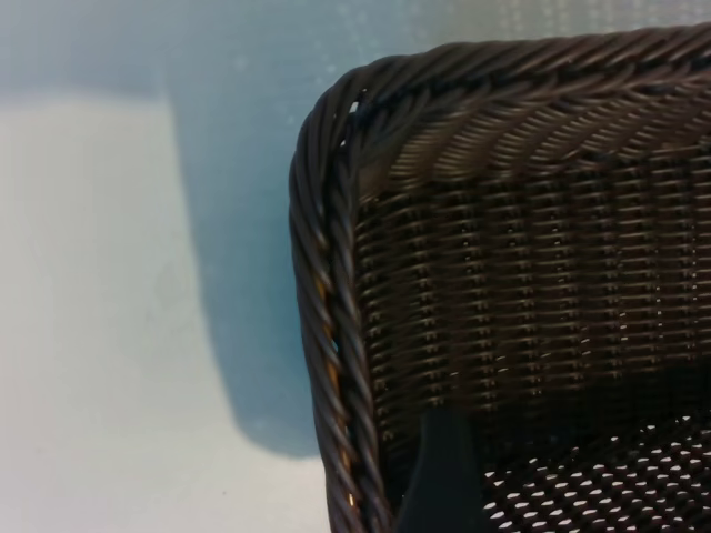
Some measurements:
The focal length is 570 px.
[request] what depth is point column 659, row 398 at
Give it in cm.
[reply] 21.0 cm.
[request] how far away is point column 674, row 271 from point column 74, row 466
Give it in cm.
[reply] 20.5 cm.
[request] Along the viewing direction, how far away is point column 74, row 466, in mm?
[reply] 166 mm.
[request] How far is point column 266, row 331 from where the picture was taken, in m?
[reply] 0.179 m.
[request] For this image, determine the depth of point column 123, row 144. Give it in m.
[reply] 0.161 m.
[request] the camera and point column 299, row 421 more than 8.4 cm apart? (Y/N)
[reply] Y.
